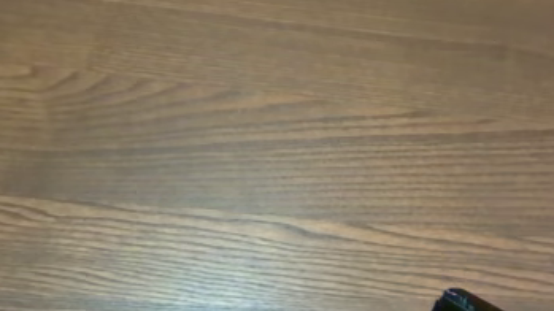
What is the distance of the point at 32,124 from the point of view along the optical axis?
1.282 feet

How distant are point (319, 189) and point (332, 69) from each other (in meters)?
0.134

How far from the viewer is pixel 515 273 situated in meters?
0.464

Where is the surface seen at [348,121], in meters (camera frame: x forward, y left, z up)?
(0.489, -0.063, 0.032)

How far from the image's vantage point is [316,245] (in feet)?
1.378

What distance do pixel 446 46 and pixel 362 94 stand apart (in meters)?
0.131

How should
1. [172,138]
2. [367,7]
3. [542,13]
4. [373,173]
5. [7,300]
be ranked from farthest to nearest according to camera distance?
1. [542,13]
2. [367,7]
3. [373,173]
4. [172,138]
5. [7,300]

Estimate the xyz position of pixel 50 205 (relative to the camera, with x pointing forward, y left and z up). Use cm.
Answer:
(36.6, 16.9, -3.8)

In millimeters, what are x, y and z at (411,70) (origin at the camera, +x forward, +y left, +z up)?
(545, -133, 86)

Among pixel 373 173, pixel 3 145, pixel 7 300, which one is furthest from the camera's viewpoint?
pixel 373 173

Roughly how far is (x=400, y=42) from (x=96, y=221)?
365 mm

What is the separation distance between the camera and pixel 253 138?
0.449 metres

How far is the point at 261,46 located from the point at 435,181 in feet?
0.658

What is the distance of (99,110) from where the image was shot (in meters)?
0.415

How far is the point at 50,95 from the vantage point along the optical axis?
407 mm

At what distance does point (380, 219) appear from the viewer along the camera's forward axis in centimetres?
44.9

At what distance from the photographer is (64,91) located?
414 mm

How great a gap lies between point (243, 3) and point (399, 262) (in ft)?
0.938

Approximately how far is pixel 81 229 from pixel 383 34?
1.205ft

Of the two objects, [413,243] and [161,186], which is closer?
[161,186]

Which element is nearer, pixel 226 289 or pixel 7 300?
pixel 7 300

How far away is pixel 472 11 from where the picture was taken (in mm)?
618

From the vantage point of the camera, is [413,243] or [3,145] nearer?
[3,145]
